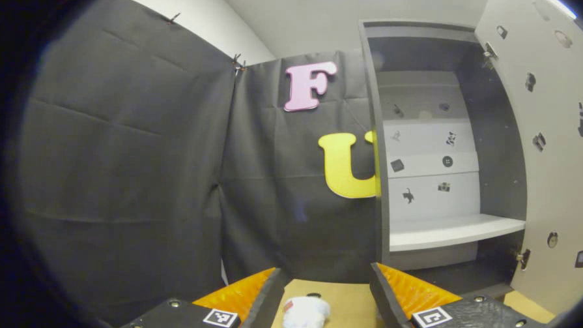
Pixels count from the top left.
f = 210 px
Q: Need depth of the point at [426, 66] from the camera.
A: It's roughly 25.0 in from the lens.
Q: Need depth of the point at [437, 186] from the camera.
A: It's roughly 23.3 in from the lens.
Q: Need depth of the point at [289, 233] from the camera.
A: It's roughly 37.1 in from the lens.
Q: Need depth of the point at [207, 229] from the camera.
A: It's roughly 38.8 in from the lens.
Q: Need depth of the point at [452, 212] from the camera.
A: It's roughly 21.6 in from the lens.
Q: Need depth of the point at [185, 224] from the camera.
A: It's roughly 34.7 in from the lens.
